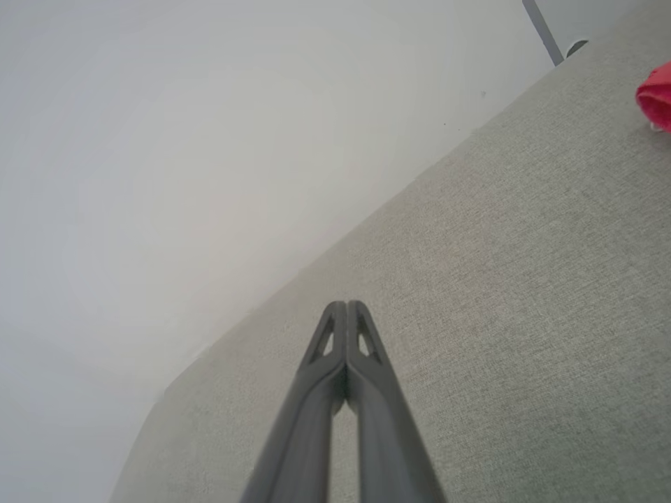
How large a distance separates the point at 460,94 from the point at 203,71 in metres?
0.389

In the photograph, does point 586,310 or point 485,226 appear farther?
point 485,226

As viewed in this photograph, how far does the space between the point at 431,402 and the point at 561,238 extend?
124mm

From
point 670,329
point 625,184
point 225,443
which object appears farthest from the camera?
point 225,443

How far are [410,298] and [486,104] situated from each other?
1.425 feet

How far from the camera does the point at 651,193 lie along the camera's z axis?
17.8cm

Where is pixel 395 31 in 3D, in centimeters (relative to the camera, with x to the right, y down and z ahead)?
(8.5, -31.0, 50.4)

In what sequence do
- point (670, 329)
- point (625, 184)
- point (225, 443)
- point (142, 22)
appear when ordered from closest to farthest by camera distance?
point (670, 329), point (625, 184), point (225, 443), point (142, 22)

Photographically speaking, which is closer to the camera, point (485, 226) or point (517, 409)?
point (517, 409)

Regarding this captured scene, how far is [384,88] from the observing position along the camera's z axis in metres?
0.542

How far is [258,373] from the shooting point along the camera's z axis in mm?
369

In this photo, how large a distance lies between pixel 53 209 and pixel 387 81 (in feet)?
1.879

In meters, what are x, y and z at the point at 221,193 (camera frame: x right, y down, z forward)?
(-0.201, -0.101, 0.624)

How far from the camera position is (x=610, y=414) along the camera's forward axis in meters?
0.133

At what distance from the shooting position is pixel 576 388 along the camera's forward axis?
148mm

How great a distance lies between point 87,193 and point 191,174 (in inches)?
6.70

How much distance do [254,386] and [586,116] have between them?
37.8 centimetres

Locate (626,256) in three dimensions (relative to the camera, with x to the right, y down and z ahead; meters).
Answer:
(0.146, 0.002, 0.167)

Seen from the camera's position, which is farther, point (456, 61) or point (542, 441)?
point (456, 61)

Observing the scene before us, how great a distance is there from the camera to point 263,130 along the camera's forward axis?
0.572m

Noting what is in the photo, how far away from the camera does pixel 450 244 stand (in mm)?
270

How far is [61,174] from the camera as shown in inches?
21.87

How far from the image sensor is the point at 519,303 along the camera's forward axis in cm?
19.3
